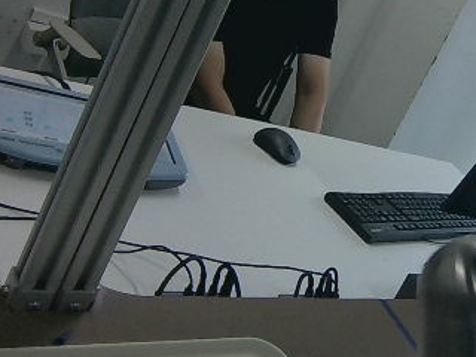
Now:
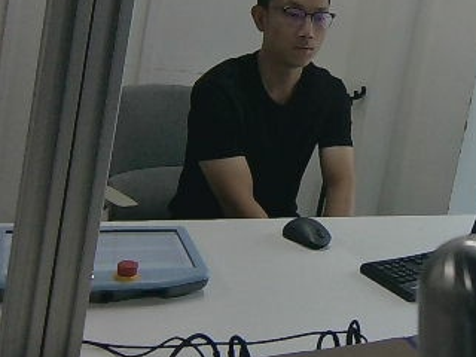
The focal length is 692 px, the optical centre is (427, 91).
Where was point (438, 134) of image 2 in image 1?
[403, 59]
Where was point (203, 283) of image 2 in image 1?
[180, 182]
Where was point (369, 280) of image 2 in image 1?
[333, 211]
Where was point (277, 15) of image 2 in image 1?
out of view
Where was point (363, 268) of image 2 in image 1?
[328, 197]
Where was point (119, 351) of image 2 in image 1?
hidden
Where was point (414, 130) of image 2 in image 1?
[380, 47]
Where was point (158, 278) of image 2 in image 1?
hidden
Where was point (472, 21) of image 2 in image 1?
out of view
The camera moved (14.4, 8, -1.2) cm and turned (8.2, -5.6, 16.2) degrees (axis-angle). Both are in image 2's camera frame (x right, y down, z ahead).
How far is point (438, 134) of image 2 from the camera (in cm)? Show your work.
Match in image 1: (403, 59)
Lens distortion: small
Without the rotation = (403, 59) rotated by (-8.2, 5.6, -16.2) degrees = (476, 156)
Shift in x = 476 - 438 = 38 px
Pixels from centre = 476 - 427 = 49 px
Depth = (focal length × move right - pixels from centre × move ahead) / shift = (692 × 14.4 - 49 × (-1.2)) / 38 = (9964.8 - (-58.8)) / 38 = 10023.6 / 38 = 263.8 cm
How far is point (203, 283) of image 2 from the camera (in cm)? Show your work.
Match in image 1: (180, 182)
Lens distortion: small
Without the rotation = (180, 182) rotated by (-8.2, 5.6, -16.2) degrees = (295, 337)
Shift in x = 295 - 203 = 92 px
Pixels from centre = 295 - 427 = -132 px
Depth = (focal length × move right - pixels from centre × move ahead) / shift = (692 × 14.4 - (-132) × (-1.2)) / 92 = (9964.8 - 158.4) / 92 = 9806.4 / 92 = 106.6 cm
